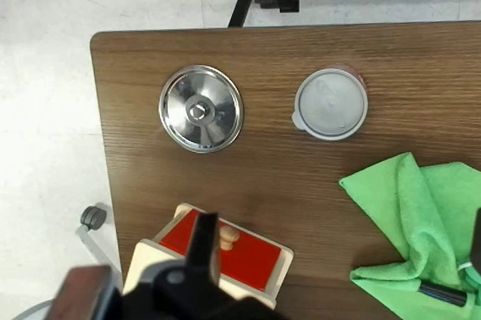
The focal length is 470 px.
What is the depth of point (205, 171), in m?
0.56
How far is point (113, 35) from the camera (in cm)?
53.2
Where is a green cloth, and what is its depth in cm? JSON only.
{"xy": [420, 202], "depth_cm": 48.0}
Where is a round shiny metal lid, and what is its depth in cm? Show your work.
Position in the image: (199, 103)
Opposite edges: (170, 77), (233, 141)
Span in pixels = sqrt((233 - 170)^2 + (141 - 77)^2) = 90 px
Actual span: about 10.1 cm
Distance = focal length * actual span / span in pixels = 470 * 10.1 / 90 = 52.7 cm
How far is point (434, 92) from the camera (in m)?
0.46
